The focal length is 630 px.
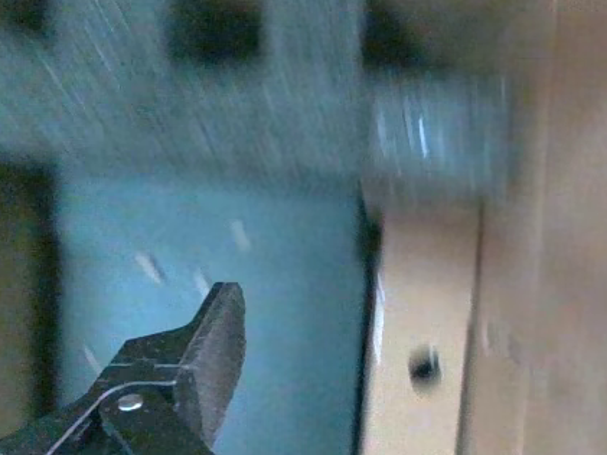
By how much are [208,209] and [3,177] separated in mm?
94

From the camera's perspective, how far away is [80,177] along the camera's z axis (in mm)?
337

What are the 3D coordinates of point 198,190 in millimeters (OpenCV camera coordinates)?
(-52, -18, 334)

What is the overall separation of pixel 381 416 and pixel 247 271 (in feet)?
0.34

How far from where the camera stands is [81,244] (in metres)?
0.34

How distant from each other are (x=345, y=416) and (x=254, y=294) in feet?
0.27

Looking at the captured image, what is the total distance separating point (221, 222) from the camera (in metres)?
0.34

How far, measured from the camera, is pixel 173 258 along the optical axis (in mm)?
337

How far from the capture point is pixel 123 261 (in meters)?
0.34

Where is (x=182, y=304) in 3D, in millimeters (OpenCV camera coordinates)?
(-62, 41, 340)

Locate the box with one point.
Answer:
(415,380)

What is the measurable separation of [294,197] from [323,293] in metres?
0.05

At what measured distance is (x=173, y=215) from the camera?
0.34 m

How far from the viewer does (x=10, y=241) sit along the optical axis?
1.076 ft

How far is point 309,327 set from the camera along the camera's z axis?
1.102 feet
